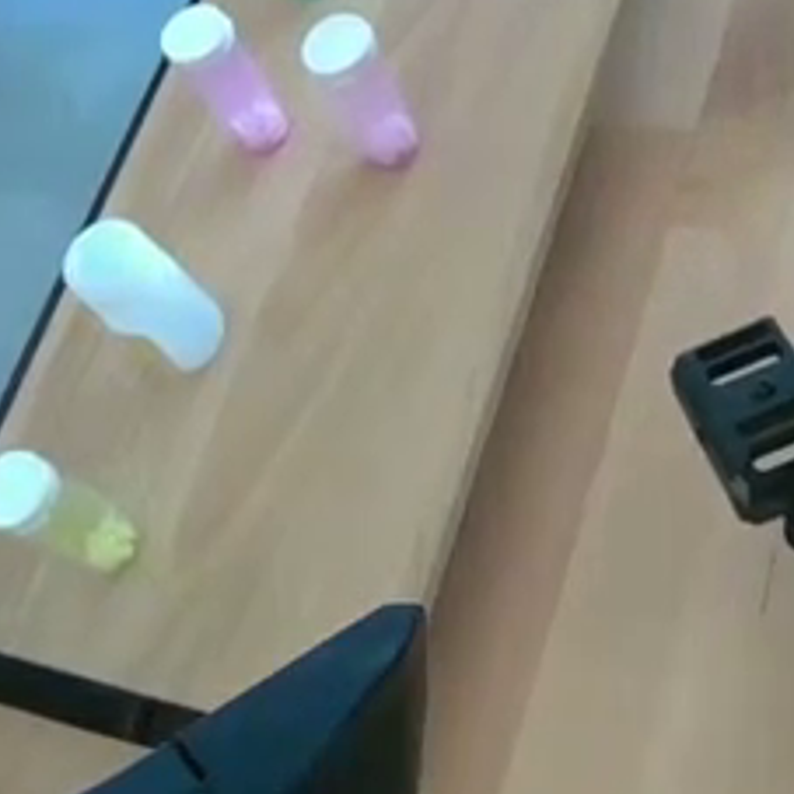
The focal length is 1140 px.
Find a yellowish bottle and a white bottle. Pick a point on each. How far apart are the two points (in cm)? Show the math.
Yellowish bottle: pixel (36, 505), depth ≈ 36.6 cm
White bottle: pixel (127, 278), depth ≈ 39.4 cm
Difference across the image ≈ 8.1 cm
Depth difference = 39.4 − 36.6 = 2.8 cm
Straight-line distance = √(difference across the image² + depth difference²) = √(8.1² + 2.8²) = 8.6 cm
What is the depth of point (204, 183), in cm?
47.1
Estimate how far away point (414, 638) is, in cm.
9.9
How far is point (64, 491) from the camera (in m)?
0.378
